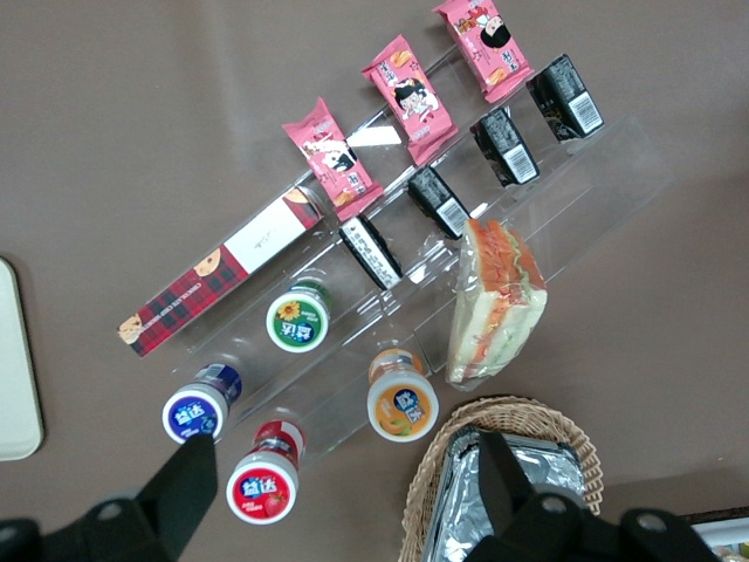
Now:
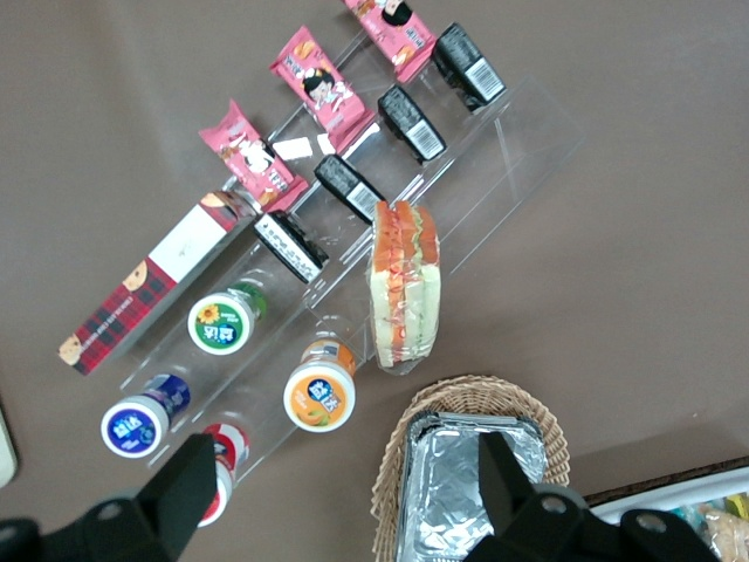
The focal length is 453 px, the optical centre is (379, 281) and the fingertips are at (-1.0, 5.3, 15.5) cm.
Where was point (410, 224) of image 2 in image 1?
[506, 245]
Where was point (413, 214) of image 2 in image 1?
[507, 236]
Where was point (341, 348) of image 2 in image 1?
[414, 359]
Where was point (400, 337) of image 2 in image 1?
[482, 355]
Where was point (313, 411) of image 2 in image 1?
[396, 420]
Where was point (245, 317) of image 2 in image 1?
[324, 318]
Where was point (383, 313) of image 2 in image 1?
[476, 330]
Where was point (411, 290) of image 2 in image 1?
[514, 313]
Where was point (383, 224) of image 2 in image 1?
[479, 242]
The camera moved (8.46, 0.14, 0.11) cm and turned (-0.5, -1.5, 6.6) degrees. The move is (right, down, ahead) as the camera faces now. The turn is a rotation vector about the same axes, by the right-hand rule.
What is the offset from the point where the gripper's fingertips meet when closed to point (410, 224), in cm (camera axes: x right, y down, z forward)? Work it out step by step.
In image 1: (506, 245)
Lens distortion: small
Corrected for the turn = (506, 245) rotated by (0.5, 1.5, -6.6) degrees = (514, 226)
Disparity in x = 514 - 410 = 104 px
Pixels from centre = 514 - 379 = 135 px
Depth = (focal length × move right - pixels from centre × move ahead) / disparity = (453 × 8.46 - 135 × 0.11) / 104 = (3832.38 - 14.85) / 104 = 3817.53 / 104 = 36.7 cm
Right of the camera = (x - centre x) × depth / focal length = (410 - 379) × 36.7 / 453 = 2.5 cm
Down from the camera = (y - centre y) × depth / focal length = (224 - 281) × 36.7 / 453 = -4.6 cm
Offset = (right, down, depth) - fingertips = (2.5, -4.6, 36.7) - (-1.0, 5.3, 15.5) = (3.5, -9.9, 21.2) cm
Would the fingertips close on that exact spot? no
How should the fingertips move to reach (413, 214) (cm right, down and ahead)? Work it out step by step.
In image 1: (507, 236)
Lens distortion: small
Corrected for the turn = (507, 236) rotated by (0.5, 1.5, -6.6) degrees = (514, 216)
Disparity in x = 514 - 413 = 101 px
Pixels from centre = 514 - 379 = 135 px
Depth = (focal length × move right - pixels from centre × move ahead) / disparity = (453 × 8.46 - 135 × 0.11) / 101 = (3832.38 - 14.85) / 101 = 3817.53 / 101 = 37.8 cm
Right of the camera = (x - centre x) × depth / focal length = (413 - 379) × 37.8 / 453 = 2.8 cm
Down from the camera = (y - centre y) × depth / focal length = (214 - 281) × 37.8 / 453 = -5.6 cm
Offset = (right, down, depth) - fingertips = (2.8, -5.6, 37.8) - (-1.0, 5.3, 15.5) = (3.8, -10.9, 22.3) cm
Would the fingertips close on that exact spot? no
